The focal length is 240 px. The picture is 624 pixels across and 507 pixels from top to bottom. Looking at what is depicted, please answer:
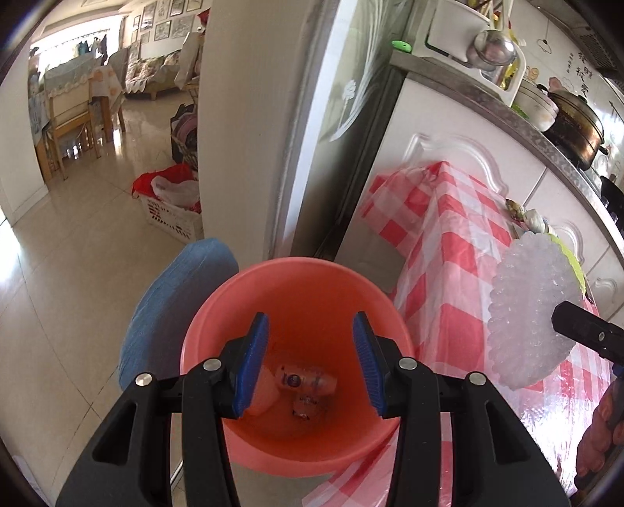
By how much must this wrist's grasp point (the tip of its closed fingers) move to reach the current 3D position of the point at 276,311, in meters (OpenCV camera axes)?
(-0.047, 0.033, 0.168)

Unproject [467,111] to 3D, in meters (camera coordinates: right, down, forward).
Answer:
(0.334, -0.319, 0.371)

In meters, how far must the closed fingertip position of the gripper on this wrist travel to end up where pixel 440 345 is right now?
0.105

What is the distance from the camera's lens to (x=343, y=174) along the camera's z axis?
2.428ft

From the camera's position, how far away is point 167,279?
233 millimetres

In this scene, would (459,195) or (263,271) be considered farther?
(459,195)

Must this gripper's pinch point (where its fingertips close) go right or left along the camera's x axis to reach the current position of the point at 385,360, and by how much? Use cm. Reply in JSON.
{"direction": "right", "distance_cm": 2.7}

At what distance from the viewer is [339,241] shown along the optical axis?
0.984 m

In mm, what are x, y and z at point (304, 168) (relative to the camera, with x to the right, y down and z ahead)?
(-12, -121, 310)

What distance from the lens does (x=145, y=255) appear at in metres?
0.812

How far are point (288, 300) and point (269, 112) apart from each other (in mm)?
239

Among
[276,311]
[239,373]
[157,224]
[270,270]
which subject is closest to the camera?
[239,373]

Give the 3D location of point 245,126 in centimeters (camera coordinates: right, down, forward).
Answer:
(-9.9, -19.0, 30.0)

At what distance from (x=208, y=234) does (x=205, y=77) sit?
14.50 inches

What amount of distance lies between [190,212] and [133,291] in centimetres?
37.2

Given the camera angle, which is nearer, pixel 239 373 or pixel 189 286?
pixel 239 373

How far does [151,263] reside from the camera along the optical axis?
2.606 feet

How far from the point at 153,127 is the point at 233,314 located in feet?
7.749

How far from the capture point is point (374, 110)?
652mm

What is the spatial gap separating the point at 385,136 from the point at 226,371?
56.9 cm

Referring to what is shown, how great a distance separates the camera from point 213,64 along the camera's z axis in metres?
0.270

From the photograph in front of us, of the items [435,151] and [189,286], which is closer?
[189,286]

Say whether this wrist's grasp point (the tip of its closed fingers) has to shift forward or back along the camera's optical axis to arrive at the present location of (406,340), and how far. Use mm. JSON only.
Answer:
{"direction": "forward", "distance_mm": 95}

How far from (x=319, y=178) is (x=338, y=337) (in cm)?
37.0

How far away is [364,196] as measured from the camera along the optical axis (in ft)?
2.001

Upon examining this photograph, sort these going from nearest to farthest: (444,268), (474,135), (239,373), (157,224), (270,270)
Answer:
(239,373) < (444,268) < (270,270) < (474,135) < (157,224)

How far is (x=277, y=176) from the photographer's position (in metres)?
0.306
